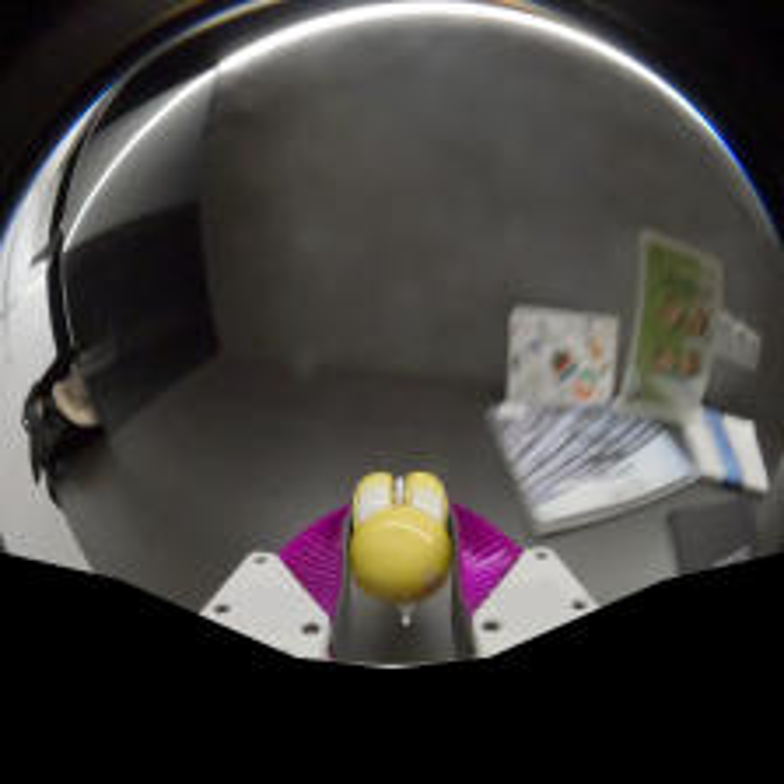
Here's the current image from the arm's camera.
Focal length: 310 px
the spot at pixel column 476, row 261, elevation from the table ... 214 mm
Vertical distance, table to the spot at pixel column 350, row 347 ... 39 mm
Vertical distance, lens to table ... 262 mm
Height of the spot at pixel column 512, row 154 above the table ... 414 mm
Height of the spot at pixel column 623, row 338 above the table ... 119 mm
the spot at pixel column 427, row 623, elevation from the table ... 0 mm
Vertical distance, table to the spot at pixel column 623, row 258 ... 264 mm
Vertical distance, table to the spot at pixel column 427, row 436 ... 0 mm
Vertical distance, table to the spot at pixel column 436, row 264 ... 205 mm
